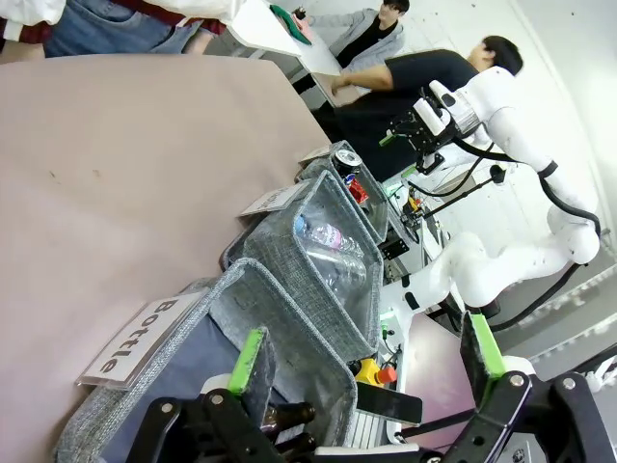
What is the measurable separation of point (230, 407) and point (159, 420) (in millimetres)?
21

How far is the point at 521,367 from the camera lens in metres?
0.09

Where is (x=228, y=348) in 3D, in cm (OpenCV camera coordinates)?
(-9.0, 13.8, 41.9)

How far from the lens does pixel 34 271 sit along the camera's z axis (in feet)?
0.91

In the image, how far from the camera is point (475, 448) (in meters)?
0.07

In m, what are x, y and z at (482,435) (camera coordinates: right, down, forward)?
(0.045, 0.049, 0.069)

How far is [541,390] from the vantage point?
84 millimetres

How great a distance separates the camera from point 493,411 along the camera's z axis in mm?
75

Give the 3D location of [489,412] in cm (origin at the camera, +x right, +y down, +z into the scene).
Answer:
(5.0, 4.6, 7.6)

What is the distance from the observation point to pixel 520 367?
0.309ft

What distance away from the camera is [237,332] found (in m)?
0.42

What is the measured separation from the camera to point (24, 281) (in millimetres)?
261

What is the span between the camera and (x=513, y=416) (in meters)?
0.07
